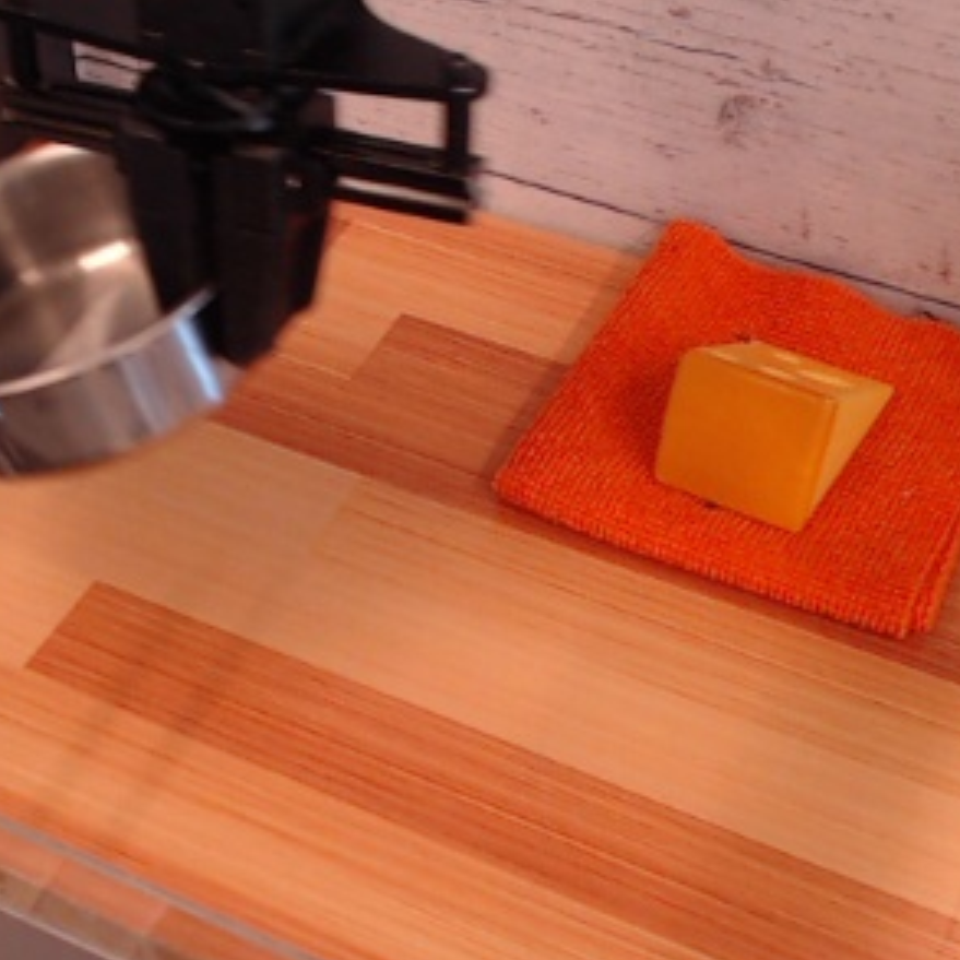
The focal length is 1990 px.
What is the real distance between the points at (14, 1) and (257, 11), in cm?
5.9
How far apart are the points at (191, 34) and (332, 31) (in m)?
0.03
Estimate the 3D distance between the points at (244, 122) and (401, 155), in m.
0.03
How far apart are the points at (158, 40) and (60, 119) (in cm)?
3.7
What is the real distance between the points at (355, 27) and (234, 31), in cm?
3.0
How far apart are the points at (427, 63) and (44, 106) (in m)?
0.08
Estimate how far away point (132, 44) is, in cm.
38.0
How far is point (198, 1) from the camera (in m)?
0.37
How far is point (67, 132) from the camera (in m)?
0.41
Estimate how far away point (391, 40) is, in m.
0.38
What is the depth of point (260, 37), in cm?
36.7
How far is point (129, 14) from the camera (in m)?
0.39
